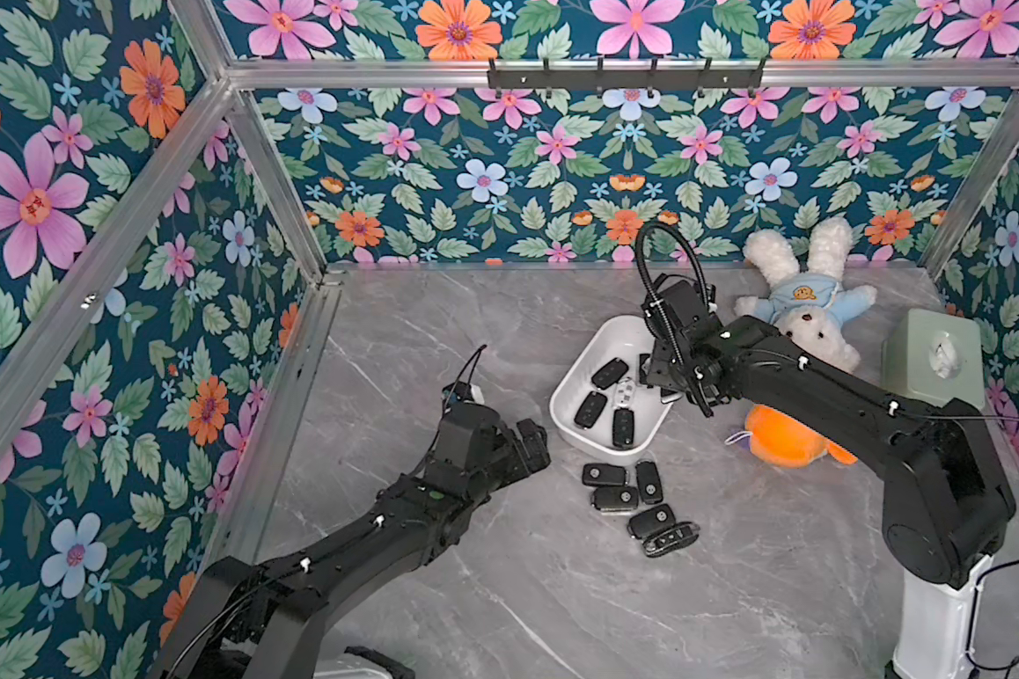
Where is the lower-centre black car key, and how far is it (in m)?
(659, 518), 0.904 m
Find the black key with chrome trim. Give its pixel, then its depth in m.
(677, 536), 0.883 m
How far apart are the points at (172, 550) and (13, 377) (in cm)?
37.2
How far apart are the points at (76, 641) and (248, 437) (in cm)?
38.8
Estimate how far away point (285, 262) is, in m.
1.181
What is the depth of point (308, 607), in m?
0.444
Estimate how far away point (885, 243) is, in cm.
123.0
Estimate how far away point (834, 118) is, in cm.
102.7
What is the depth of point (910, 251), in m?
1.250
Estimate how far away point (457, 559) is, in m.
0.883
